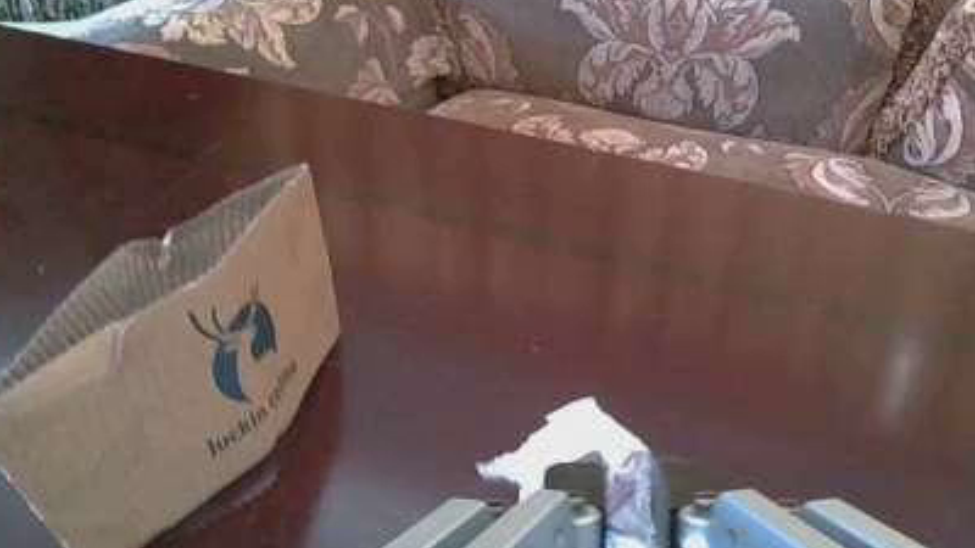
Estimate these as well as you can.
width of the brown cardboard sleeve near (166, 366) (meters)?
0.062 meters
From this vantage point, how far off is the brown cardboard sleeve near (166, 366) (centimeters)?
21.7 centimeters
